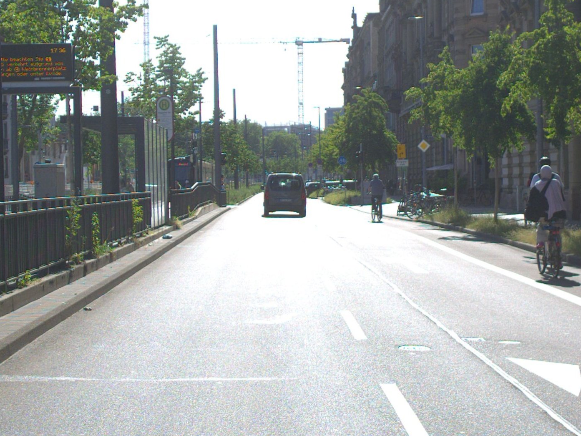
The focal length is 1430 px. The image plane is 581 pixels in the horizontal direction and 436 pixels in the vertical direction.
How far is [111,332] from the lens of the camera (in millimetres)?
14218

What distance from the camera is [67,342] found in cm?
1320

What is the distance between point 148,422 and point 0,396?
1.38 meters

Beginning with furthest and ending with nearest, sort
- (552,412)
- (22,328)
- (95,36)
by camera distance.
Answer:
(95,36), (22,328), (552,412)

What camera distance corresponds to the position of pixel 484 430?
351 inches

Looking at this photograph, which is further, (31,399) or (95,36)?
(95,36)

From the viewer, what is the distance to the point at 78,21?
1024 inches

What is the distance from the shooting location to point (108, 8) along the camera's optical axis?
1137 inches

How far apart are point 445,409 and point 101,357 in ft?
11.9

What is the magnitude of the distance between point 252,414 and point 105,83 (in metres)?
16.3

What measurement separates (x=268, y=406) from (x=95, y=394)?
127 centimetres

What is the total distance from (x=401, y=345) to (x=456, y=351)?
609 millimetres

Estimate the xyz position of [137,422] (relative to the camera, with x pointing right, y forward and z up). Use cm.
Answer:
(-97, 906, -128)

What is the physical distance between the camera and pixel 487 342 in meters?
13.8

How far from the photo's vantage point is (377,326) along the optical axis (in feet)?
49.7

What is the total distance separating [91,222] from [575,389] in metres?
11.3

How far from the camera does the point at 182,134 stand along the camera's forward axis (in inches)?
1684

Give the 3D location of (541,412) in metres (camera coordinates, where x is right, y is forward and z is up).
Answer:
(1.72, 9.83, -1.32)

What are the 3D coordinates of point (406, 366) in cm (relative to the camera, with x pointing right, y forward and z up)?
(96, 1195, -123)

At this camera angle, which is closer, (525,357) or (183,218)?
(525,357)

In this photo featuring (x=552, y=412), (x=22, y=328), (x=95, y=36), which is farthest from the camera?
(x=95, y=36)

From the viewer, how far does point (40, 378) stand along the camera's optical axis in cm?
1083

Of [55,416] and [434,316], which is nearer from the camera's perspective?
[55,416]
